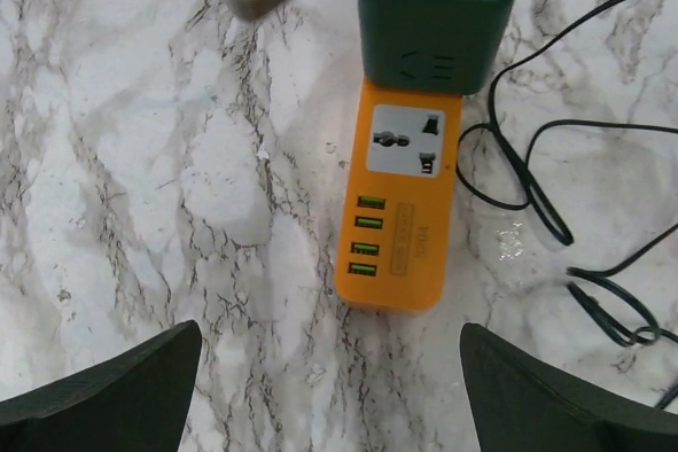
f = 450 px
Question: Is the offset between the strip at (398, 209) and the gripper's pointing line larger than 0.02 m?
A. No
B. Yes
Answer: B

Question: gripper left or right of the green block at (436, 36)?
A. left
B. right
Answer: A

Question: gripper goes 0.053 m forward, fingertips past the strip at (398, 209)?
A. No
B. Yes
Answer: A

Question: To get the strip at (398, 209) to the green block at (436, 36), which way does it have to go in the frame: down or up?
A. down
B. up
Answer: B

Question: Moving forward 0.2 m, would the gripper's fingertips stop short of the green block at (436, 36)?
A. No
B. Yes
Answer: A

